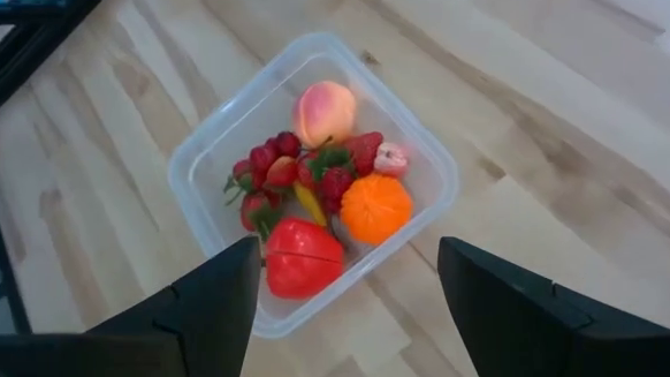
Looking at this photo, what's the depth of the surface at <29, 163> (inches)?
About 18.1 in from the camera.
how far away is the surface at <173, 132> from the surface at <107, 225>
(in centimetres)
I'd say 12.1 cm.
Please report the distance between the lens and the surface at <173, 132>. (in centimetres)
Approximately 39.3 cm.
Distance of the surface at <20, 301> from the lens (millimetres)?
The surface at <20, 301> sits about 403 mm away.
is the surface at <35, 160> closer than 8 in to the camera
no
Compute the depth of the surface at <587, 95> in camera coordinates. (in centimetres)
27.1 cm from the camera.
